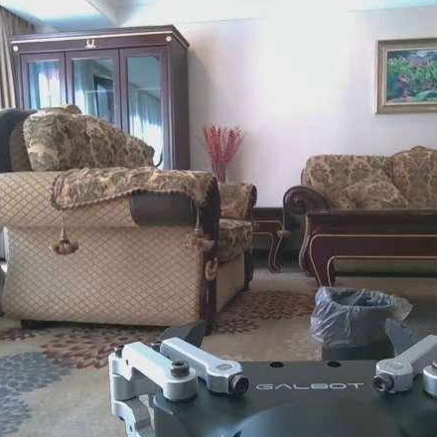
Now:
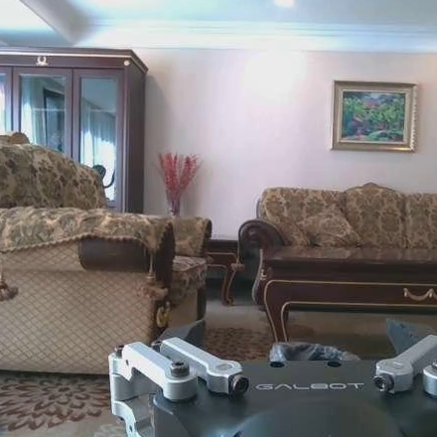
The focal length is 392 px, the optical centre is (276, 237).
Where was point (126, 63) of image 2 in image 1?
[168, 38]
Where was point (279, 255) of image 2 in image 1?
[324, 210]
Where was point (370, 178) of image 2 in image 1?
[419, 141]
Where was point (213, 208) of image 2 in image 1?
[257, 180]
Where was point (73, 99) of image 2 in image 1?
[121, 79]
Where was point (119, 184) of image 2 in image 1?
[167, 159]
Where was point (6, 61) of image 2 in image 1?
[59, 46]
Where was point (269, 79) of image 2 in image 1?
[310, 45]
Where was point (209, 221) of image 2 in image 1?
[253, 187]
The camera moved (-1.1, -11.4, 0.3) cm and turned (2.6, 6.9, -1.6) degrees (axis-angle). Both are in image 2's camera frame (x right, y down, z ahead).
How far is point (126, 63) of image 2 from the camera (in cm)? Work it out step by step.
Match in image 1: (168, 38)
Lens distortion: small
With the camera's turn undone = (168, 38) rotated by (-2.6, -6.9, 1.6) degrees = (124, 49)
Shift in y = 49 − 63 = -14 px
Pixels from centre = 49 − 237 = -188 px
Depth = (focal length × move down − pixels from centre × move ahead) ÷ shift = (392 × (-11.4) − (-188) × 0.3) ÷ (-14) = (-4468.8 − (-56.4)) ÷ (-14) = -4412.4 ÷ (-14) = 315.2 cm
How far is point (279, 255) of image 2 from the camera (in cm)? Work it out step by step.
Match in image 1: (324, 210)
Lens distortion: small
With the camera's turn undone = (324, 210) rotated by (-2.6, -6.9, 1.6) degrees = (277, 229)
Shift in y = 229 − 255 = -26 px
Pixels from centre = 229 − 237 = -8 px
Depth = (focal length × move down − pixels from centre × move ahead) ÷ shift = (392 × (-11.4) − (-8) × 0.3) ÷ (-26) = (-4468.8 − (-2.4)) ÷ (-26) = -4466.4 ÷ (-26) = 171.8 cm
